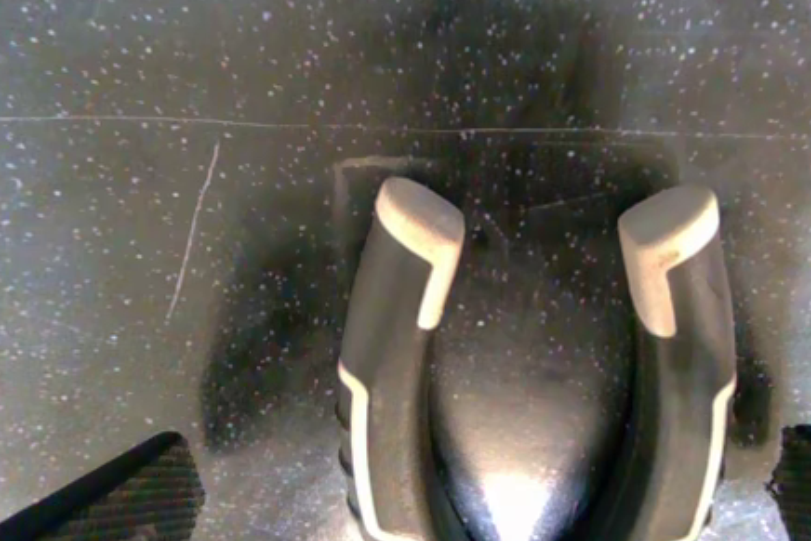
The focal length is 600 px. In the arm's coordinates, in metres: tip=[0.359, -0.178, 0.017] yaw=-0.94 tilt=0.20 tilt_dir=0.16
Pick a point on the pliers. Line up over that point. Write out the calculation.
Pliers: pixel (631, 536)
Spot straight below the gripper: (473, 449)
Error right in the image ≈ 0.023 m
Error up in the image ≈ -0.006 m
Image right, in the arm's axes = (cos(yaw), sin(yaw)) = (cos(-0.94), sin(-0.94)) = (0.590, -0.808)
Image up, in the arm's axes = (-sin(yaw), cos(yaw)) = (0.808, 0.590)
Move = error right * image right + error up * image up = 0.023 * (0.590, -0.808) + (-0.006) * (0.808, 0.590) = (0.009, -0.022) m
Target = tip + move = (0.359, -0.178) + (0.009, -0.022) = (0.368, -0.200) m
Length of the move = sqrt(0.009^2 + (-0.022)^2) = 0.024 m
Lined up before moving (within 0.02 m)? 0.024 >= 0.02, so no
